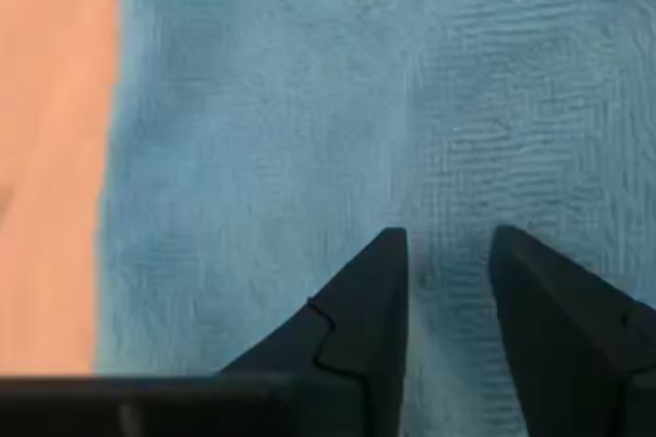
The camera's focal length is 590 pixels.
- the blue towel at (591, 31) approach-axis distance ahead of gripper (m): 0.021
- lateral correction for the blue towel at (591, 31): right
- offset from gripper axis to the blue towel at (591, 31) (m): right by 0.027 and up by 0.039
